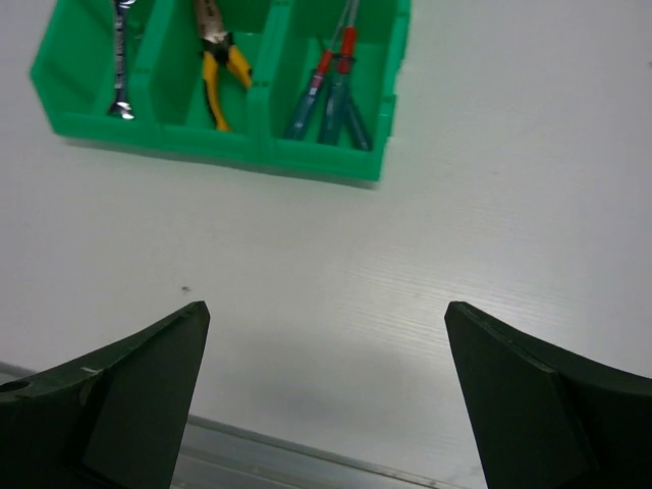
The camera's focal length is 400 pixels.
How much lateral travel brings the tool tip in line with the silver wrench at pixel (120,107)? (Unit: cm)
Left by 22.9 centimeters

I need to line up with the yellow-handled pliers at pixel (220,50). How far sideways? (Unit: cm)
Left by 10.6 centimeters

